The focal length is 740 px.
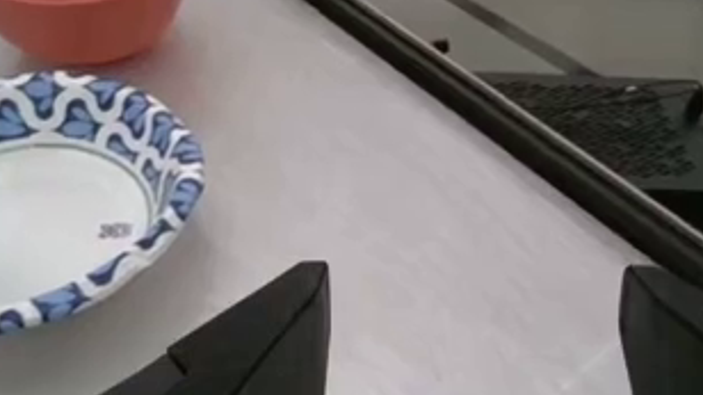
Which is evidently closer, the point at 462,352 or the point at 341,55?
the point at 462,352

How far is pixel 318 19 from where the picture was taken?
0.624m

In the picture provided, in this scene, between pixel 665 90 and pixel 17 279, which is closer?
pixel 17 279

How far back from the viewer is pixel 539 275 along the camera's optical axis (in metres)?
0.411

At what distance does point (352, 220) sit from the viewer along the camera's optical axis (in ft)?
1.455

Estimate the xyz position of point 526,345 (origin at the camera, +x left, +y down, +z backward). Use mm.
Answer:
(-89, 75, -372)

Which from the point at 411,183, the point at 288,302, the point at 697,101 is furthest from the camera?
the point at 697,101

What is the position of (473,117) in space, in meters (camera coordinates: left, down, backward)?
(-0.089, -0.058, -0.527)

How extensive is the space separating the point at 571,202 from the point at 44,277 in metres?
0.307

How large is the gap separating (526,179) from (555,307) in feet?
0.362

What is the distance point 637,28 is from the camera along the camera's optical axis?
2420 millimetres

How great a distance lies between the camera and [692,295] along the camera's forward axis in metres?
0.088

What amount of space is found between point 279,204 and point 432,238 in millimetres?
95

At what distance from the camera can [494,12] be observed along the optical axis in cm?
244.2

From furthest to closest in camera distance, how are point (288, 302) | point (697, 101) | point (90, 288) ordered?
point (697, 101) > point (90, 288) > point (288, 302)

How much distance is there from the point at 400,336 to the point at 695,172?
74.7 centimetres

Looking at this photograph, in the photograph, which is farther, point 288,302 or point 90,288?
point 90,288

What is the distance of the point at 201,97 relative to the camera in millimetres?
533

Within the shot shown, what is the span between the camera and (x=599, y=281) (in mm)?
407

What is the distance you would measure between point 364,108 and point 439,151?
0.232 ft

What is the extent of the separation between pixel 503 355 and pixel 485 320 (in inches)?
0.90

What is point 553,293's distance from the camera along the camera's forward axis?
1.312 ft

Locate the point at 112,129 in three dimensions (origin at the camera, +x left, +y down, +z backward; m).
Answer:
(0.144, -0.042, -0.460)
